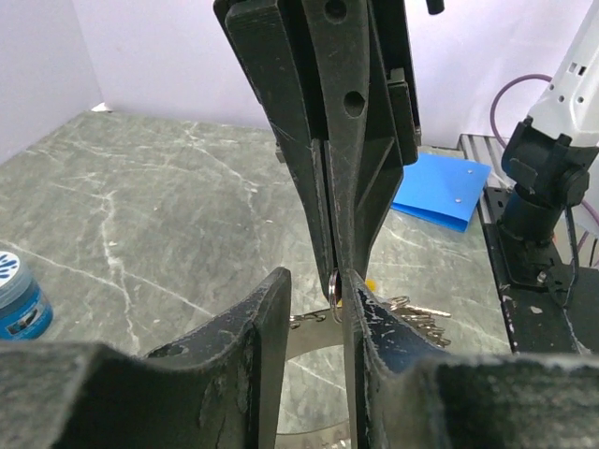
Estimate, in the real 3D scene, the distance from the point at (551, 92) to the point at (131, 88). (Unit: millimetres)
737 mm
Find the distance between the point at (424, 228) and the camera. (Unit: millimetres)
519 mm
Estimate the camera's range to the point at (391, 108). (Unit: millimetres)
181 mm
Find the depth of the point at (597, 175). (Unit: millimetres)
625 mm
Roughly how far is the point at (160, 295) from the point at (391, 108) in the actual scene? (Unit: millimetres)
339 mm
